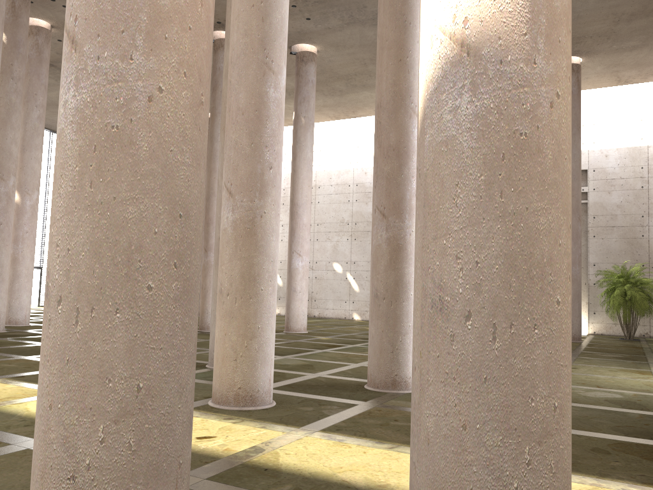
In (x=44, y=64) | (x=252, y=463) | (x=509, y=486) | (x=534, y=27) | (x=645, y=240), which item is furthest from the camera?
(x=645, y=240)

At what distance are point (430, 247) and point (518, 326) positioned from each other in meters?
0.56

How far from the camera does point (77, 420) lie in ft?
8.79

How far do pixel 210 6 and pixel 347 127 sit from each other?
28861 millimetres

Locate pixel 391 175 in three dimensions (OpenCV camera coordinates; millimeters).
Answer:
(1043, -1115, 9028)

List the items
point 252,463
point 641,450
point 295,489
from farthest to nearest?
point 641,450 > point 252,463 > point 295,489

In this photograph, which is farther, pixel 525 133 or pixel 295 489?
pixel 295 489

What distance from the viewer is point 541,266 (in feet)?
8.66

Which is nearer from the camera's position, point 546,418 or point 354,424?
point 546,418

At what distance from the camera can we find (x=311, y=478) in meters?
4.63

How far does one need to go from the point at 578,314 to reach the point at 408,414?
608 inches

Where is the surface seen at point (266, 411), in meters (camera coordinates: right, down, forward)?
(-0.74, 2.08, 7.05)

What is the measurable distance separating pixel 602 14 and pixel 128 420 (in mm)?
19723

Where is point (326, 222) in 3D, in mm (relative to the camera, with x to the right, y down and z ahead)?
(-18, -1222, 31398)

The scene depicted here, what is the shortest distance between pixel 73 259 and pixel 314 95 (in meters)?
19.1

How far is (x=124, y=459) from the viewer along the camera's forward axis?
8.85 feet

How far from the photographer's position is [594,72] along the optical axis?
22399 millimetres

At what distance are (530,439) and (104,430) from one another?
198 cm

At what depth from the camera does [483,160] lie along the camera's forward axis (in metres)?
2.69

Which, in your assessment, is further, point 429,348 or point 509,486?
point 429,348

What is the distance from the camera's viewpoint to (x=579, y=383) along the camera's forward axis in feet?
33.8

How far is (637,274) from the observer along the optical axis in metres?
22.4

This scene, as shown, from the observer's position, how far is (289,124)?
102 ft
